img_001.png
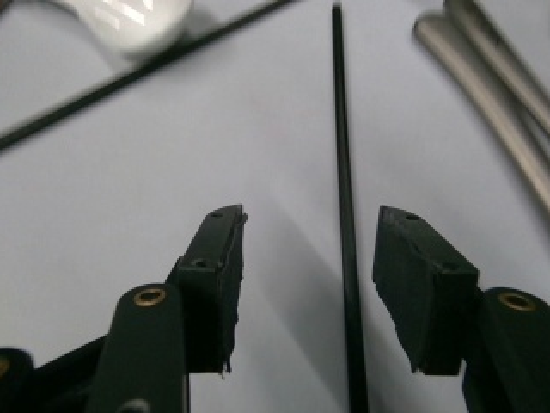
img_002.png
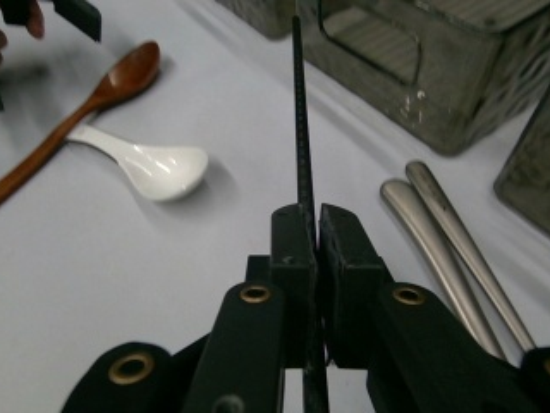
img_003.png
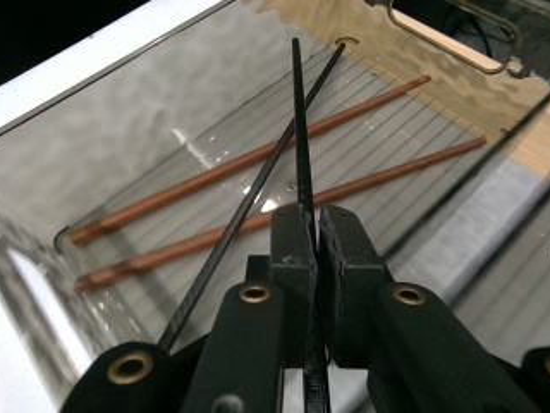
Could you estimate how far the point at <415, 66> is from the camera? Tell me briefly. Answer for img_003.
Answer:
It's about 260 millimeters away.
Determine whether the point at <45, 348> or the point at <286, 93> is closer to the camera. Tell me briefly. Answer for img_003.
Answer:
Should be the point at <45, 348>.
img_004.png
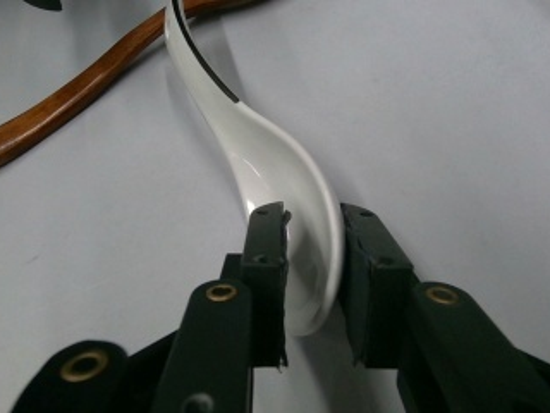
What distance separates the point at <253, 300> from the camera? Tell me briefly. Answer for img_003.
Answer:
The depth is 68 millimeters.
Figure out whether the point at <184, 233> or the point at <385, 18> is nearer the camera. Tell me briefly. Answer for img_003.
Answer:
The point at <184, 233>.
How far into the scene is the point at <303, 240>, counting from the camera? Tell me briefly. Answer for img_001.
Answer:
The point at <303, 240> sits about 134 millimeters away.
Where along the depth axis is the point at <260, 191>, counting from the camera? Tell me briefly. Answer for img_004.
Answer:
It's 105 millimeters away.
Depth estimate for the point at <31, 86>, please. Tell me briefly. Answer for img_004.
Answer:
It's 172 millimeters away.
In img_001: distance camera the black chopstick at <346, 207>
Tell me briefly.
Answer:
The black chopstick at <346, 207> sits about 136 millimeters away.
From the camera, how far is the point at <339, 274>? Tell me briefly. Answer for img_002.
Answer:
I'd say 73 millimeters.
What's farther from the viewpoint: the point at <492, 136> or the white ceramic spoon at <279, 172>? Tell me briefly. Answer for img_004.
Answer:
It would be the point at <492, 136>.
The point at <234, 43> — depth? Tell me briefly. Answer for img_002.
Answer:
That's 318 millimeters.
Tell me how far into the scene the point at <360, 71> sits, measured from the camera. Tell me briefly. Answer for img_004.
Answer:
Close to 142 millimeters.
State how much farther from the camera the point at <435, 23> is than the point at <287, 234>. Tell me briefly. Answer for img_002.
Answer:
My estimate is 84 millimeters.
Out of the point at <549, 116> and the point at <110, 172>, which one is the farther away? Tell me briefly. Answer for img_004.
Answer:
Probably the point at <110, 172>.
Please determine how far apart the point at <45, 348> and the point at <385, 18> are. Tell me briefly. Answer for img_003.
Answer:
269 millimeters or so.
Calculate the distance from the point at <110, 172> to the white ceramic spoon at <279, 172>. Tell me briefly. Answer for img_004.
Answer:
They're about 77 millimeters apart.
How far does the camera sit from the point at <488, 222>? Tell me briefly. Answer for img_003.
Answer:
Depth: 207 millimeters.
